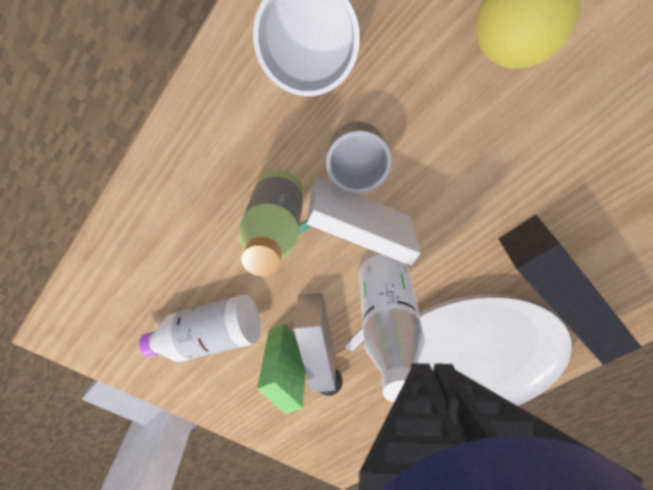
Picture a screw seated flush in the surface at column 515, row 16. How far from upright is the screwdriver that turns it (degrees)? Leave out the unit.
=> 34
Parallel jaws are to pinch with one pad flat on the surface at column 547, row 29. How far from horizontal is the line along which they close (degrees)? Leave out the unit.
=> 81
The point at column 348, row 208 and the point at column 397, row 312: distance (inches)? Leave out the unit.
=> 4.2
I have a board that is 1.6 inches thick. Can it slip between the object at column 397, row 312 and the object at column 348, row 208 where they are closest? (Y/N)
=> N.
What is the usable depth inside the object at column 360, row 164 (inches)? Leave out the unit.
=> 1.1
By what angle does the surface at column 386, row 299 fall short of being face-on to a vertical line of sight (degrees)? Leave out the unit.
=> 90
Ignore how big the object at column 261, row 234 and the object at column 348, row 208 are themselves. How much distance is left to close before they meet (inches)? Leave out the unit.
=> 0.3
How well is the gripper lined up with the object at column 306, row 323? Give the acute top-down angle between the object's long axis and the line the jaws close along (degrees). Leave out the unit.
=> 83
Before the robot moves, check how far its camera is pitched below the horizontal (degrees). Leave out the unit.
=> 55
